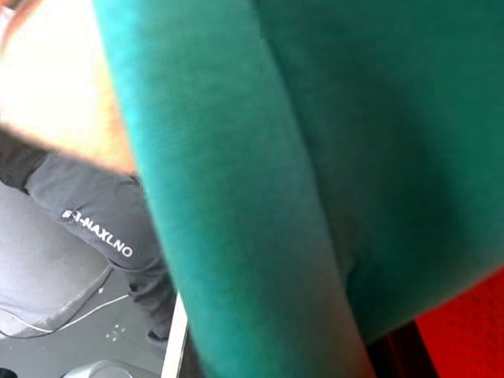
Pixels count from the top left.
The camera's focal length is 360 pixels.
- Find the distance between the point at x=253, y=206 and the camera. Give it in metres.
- Around 0.053 metres.
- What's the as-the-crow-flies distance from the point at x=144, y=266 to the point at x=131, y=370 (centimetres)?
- Roughly 20.8 centimetres.
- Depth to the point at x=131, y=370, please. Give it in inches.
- I'd say 15.0 inches.
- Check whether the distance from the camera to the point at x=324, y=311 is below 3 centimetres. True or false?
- False
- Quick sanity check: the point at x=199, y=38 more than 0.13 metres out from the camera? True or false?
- False
